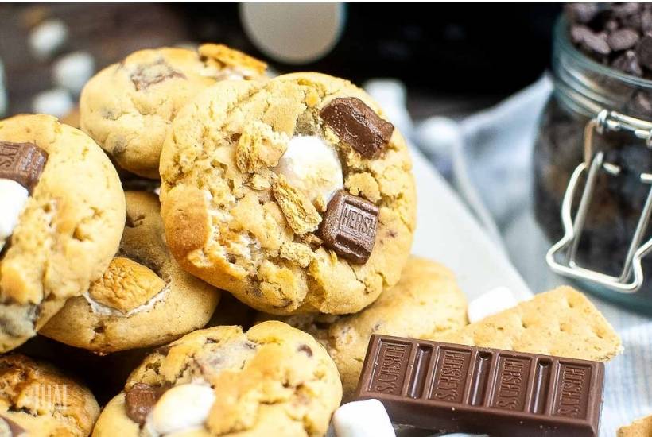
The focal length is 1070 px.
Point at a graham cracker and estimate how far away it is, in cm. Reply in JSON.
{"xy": [546, 328], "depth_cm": 32.0}
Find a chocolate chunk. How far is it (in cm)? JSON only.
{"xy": [350, 226], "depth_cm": 30.9}
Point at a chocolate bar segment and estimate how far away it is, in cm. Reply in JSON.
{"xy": [358, 125], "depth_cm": 31.2}
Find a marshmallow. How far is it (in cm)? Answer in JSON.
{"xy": [312, 168], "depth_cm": 30.7}
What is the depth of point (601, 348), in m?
0.314
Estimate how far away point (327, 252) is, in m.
0.309
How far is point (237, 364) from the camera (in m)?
0.284
